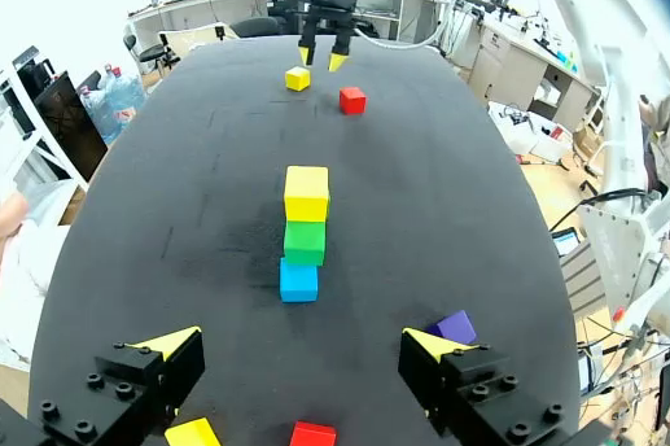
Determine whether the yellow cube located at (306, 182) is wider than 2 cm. yes
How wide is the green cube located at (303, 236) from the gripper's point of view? 3.0 cm
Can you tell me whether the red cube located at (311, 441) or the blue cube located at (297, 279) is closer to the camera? the red cube
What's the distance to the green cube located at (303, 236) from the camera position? 20.5 cm
